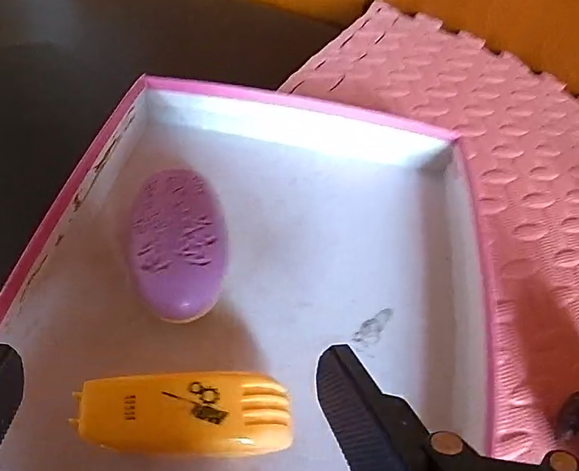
The camera's distance to pixel (29, 266) comes out to six inches.
The range from the camera to pixel (218, 428) is five inches.
Measured from the camera, pixel (452, 30) is sixteen inches away.
The real-world distance between pixel (29, 266) and pixel (338, 269) is approximately five inches.
Seen from the camera, of pixel (151, 250) and pixel (338, 269) the further one is pixel (338, 269).
From where the picture was taken, pixel (32, 15) is about eighteen inches away.
Judging by eye, pixel (114, 86) is thirteen inches from the camera.
Going straight from pixel (218, 428) to pixel (32, 15) covers twenty-one inches.
